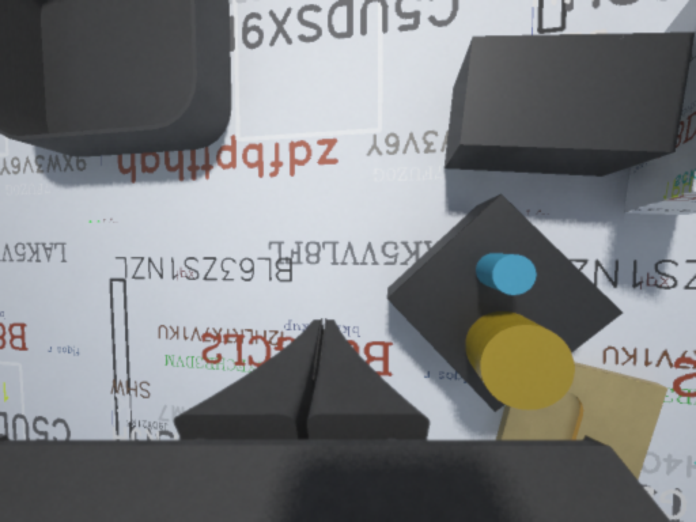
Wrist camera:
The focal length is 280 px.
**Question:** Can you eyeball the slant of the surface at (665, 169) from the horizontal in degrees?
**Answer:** 72 degrees

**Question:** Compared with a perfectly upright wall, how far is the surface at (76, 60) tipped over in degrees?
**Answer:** 90 degrees

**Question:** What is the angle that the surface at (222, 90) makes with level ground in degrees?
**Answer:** 90 degrees

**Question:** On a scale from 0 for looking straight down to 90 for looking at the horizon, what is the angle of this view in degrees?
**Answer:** 9 degrees

